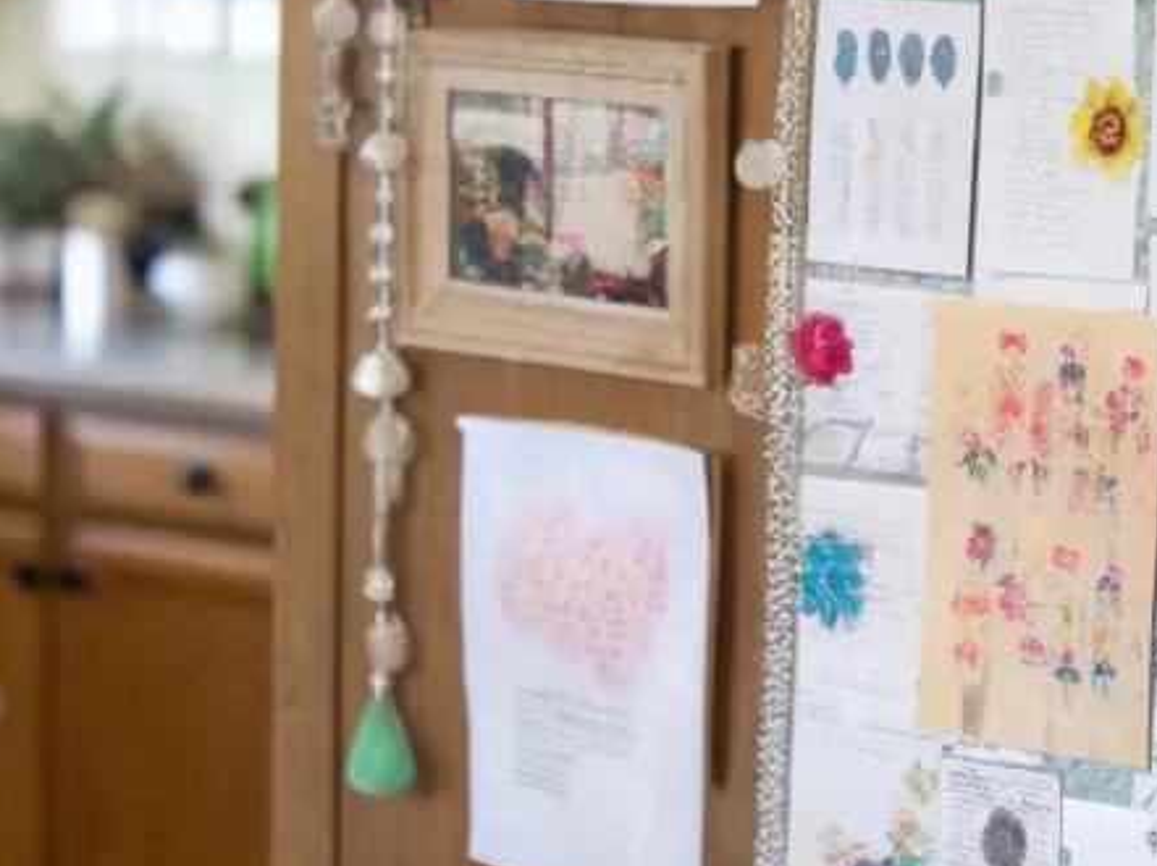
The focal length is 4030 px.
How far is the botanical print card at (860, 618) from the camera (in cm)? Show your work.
Edge pixels: (863, 480), (857, 728)
Actual span ≈ 13.1 cm
Span in the image = sqrt((863 - 857)^2 + (728 - 480)^2) = 248 px
Distance = focal length * actual span / span in the image = 4030 * 13.1 / 248 = 212.9 cm
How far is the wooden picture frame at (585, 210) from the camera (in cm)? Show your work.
Edge pixels: (564, 30), (566, 374)
Actual span ≈ 19.2 cm
Span in the image = sqrt((566 - 564)^2 + (374 - 30)^2) = 344 px
Distance = focal length * actual span / span in the image = 4030 * 19.2 / 344 = 224.9 cm
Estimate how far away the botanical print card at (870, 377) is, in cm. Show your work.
Edge pixels: (861, 280), (861, 473)
Actual span ≈ 10.2 cm
Span in the image = 473 - 280 = 193 px
Distance = focal length * actual span / span in the image = 4030 * 10.2 / 193 = 213.0 cm
